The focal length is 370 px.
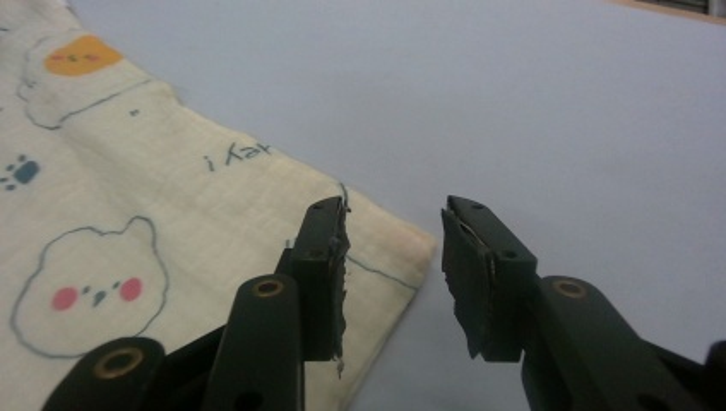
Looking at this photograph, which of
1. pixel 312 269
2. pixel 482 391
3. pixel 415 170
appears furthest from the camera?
pixel 415 170

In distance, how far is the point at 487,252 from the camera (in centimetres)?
7.5

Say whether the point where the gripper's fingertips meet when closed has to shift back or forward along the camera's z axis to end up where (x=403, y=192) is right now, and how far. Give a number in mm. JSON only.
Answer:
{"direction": "forward", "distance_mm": 37}

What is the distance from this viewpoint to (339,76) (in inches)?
7.16

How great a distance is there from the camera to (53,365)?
0.122 meters

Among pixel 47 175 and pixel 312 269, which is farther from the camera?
pixel 47 175

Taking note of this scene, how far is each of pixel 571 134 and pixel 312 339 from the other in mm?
144

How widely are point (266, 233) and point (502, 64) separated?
0.451 feet

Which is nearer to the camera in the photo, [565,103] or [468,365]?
[468,365]

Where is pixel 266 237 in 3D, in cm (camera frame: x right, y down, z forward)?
(-3.7, 1.2, 14.2)

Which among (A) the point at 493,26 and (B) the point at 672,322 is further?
(A) the point at 493,26

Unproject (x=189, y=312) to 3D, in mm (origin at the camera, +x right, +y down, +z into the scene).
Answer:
(-60, 37, 129)

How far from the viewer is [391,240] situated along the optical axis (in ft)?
0.460

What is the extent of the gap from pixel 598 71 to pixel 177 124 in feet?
0.657

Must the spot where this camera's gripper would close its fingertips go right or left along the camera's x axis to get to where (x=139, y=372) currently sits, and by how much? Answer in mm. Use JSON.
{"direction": "left", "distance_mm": 40}

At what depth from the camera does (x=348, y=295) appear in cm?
13.1

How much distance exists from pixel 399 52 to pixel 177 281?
0.479ft

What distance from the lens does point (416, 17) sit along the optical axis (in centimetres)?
19.9

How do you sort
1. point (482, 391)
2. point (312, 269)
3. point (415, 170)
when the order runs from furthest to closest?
point (415, 170), point (482, 391), point (312, 269)

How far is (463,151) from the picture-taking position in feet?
0.519

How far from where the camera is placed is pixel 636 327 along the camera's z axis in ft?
0.402

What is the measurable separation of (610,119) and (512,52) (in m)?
0.056

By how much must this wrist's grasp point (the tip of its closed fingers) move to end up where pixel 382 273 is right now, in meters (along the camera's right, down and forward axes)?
(-0.002, 0.018, 0.022)

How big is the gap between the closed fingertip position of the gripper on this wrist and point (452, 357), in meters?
0.048

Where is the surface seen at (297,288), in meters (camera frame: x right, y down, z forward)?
(-0.012, 0.016, 0.069)

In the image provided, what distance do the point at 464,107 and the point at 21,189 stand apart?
0.196 metres

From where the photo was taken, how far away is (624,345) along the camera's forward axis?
0.055m
